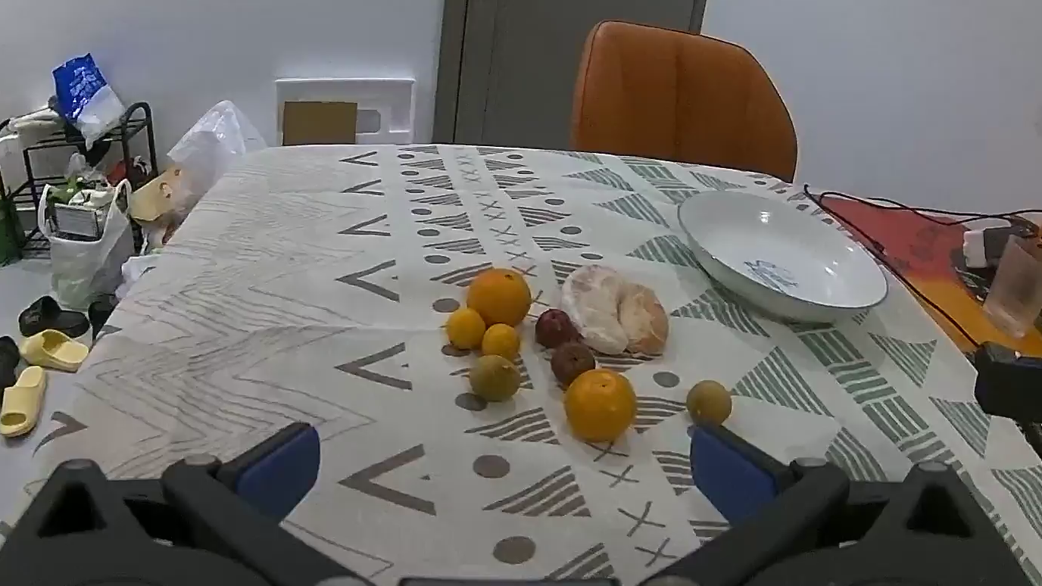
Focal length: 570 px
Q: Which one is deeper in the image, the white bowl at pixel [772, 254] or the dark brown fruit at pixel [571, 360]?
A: white bowl
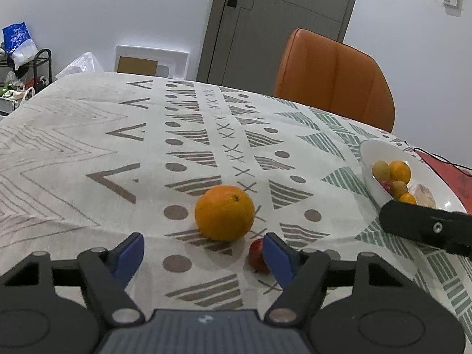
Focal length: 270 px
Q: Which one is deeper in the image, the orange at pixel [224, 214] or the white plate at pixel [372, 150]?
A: white plate
